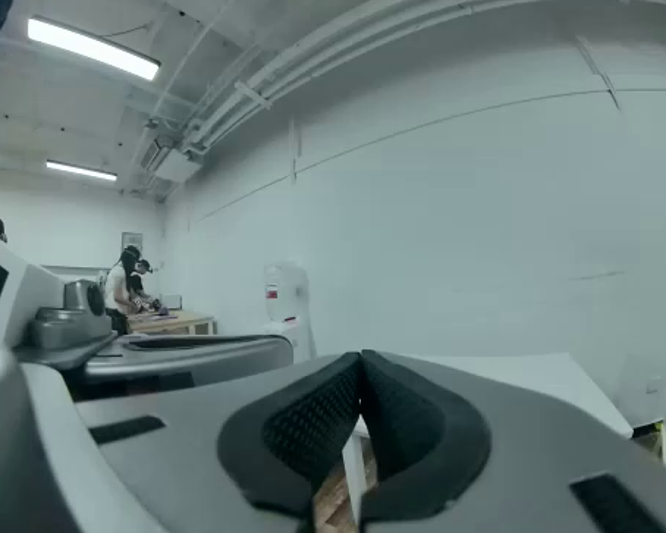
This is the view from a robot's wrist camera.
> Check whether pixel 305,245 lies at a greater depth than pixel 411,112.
yes
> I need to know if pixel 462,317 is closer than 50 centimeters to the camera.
no
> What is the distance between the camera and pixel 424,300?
124.8 centimeters
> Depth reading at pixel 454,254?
113.6 centimeters
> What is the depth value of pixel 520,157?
86.9 centimeters
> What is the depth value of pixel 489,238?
101.3 centimeters
